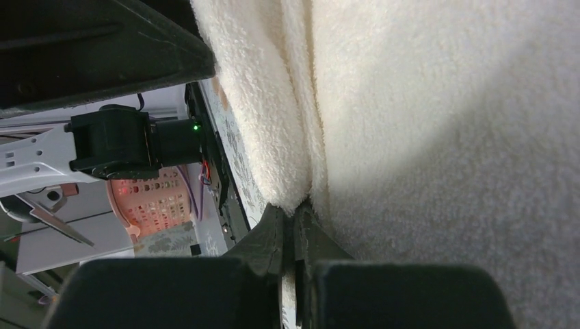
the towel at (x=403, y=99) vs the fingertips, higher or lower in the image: Higher
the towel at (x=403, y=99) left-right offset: Right by 3.6 cm
